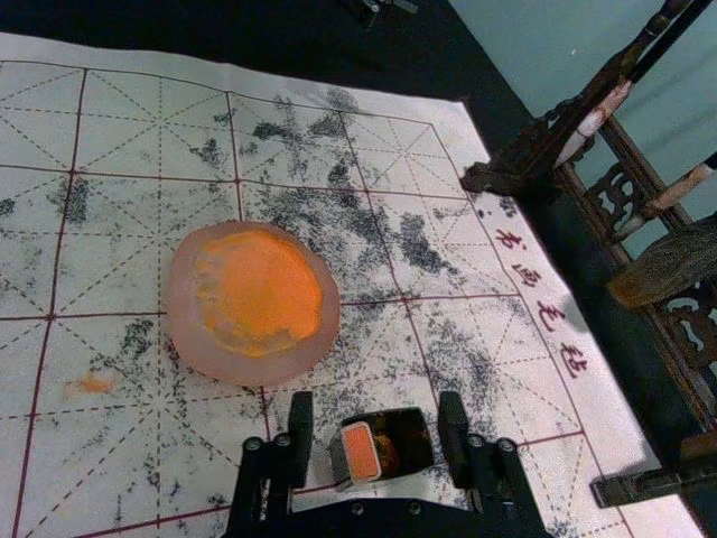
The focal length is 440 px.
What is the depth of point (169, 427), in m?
0.205
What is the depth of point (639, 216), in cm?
27.9
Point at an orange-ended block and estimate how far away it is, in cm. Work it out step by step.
Pixel: (364, 467)
Endpoints: (346, 456), (376, 448)
Apparent span = √((376 - 346)² + (456 - 448)²) = 31 px
Actual span ≈ 1.1 cm
Distance = focal length · actual span / apparent span = 440 · 1.1 / 31 = 15.6 cm
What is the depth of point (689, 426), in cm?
30.8
